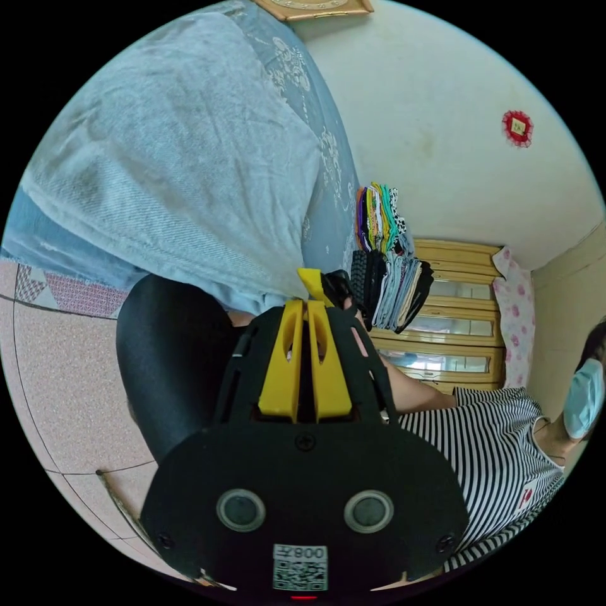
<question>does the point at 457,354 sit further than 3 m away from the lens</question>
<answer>No</answer>
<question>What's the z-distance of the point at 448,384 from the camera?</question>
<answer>1.46 m</answer>
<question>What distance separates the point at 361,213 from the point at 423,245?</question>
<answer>1.25 m</answer>
